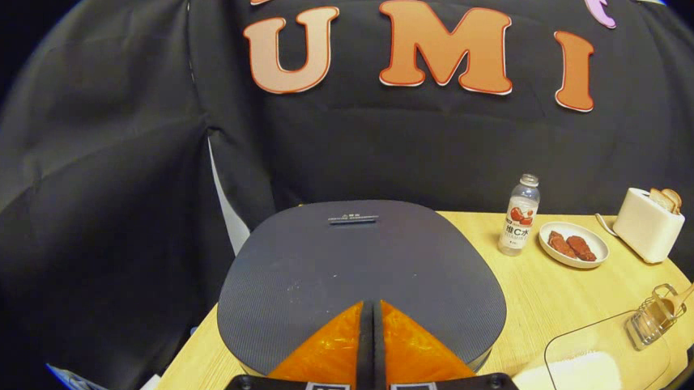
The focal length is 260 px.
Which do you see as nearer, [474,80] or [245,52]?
[474,80]

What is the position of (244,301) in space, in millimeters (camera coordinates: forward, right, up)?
(167, -78, -88)

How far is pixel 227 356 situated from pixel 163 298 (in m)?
0.643

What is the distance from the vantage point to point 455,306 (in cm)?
15.0

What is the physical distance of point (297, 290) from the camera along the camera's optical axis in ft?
0.579

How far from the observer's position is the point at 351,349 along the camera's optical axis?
9.5 cm

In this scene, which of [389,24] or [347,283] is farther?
[389,24]

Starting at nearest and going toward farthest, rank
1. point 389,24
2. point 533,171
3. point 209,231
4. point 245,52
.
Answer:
1. point 389,24
2. point 533,171
3. point 245,52
4. point 209,231

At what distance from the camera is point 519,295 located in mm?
333

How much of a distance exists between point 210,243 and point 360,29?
0.937 m

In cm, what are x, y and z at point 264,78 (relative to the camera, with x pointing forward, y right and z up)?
(68.3, -25.4, 40.2)

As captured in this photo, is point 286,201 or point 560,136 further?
point 286,201

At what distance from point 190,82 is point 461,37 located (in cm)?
87.4

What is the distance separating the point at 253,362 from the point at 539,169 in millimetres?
809

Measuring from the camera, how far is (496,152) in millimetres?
610

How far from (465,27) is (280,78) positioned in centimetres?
53.1

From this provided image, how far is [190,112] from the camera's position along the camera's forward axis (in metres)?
0.735

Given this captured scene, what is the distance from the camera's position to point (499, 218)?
587 mm

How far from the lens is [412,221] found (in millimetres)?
255

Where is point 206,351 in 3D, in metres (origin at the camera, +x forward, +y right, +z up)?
(0.287, -0.224, -0.270)

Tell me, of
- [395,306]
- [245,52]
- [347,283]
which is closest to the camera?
[395,306]

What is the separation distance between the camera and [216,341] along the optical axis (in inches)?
12.25

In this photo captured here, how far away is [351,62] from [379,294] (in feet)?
2.088
